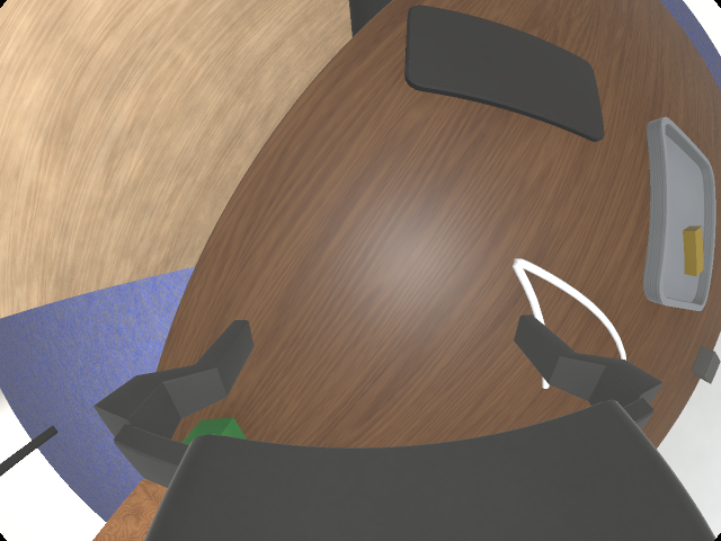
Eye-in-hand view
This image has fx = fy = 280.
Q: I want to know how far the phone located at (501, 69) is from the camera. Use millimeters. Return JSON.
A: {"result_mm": 120}
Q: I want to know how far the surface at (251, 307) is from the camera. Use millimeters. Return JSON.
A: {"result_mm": 152}
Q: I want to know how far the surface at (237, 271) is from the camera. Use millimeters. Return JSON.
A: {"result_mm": 149}
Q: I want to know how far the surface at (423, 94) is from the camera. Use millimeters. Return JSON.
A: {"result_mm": 132}
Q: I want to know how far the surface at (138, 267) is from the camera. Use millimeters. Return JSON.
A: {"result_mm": 394}
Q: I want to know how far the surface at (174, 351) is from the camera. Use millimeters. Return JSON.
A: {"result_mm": 158}
